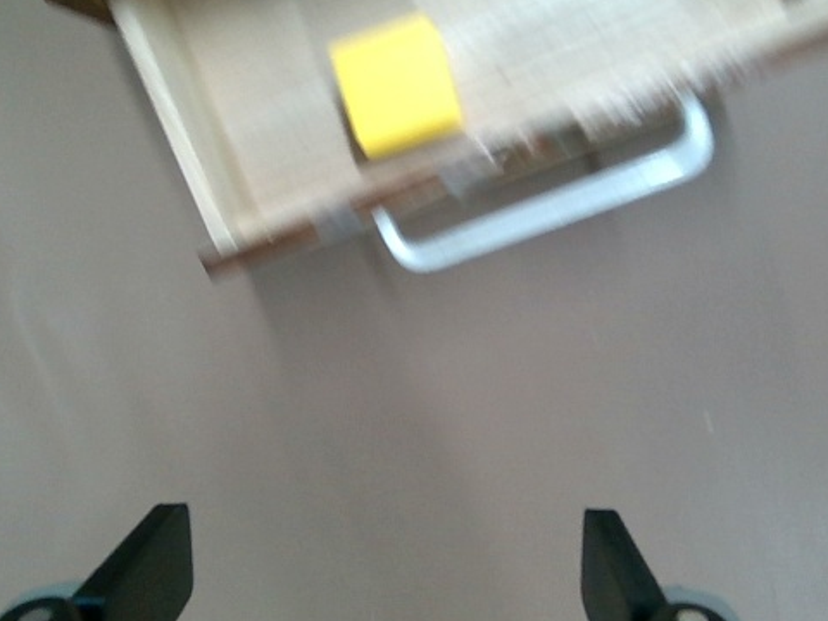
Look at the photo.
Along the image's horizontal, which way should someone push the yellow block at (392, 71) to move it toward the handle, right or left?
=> right
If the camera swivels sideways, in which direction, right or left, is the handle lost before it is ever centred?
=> left
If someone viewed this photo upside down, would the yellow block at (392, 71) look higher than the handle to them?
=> no
